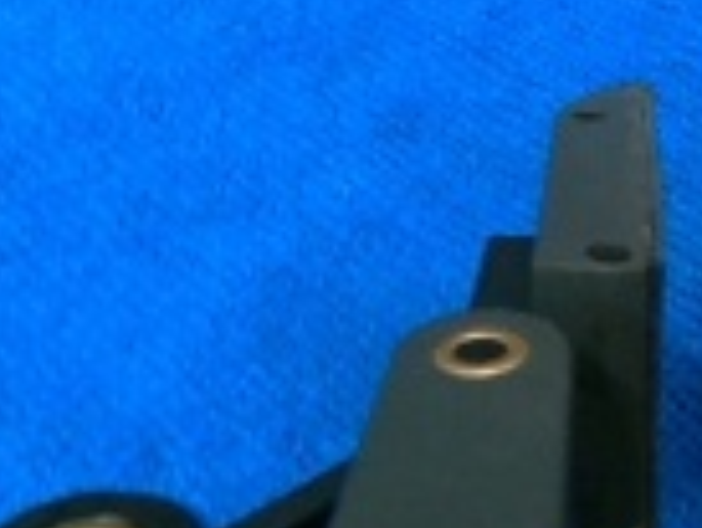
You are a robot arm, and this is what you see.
- From the camera, how far is pixel <632, 125>? (in m) Round it.
- 0.09 metres
- Is pixel <253, 484> in front of pixel <566, 23>, as seen from the camera?
- yes
- What's the camera's distance to pixel <673, 89>? (in m) Round it.
- 0.14 metres
- How far is it from pixel <612, 7> over to pixel <632, 125>? (in m) Round it.
- 0.06 metres
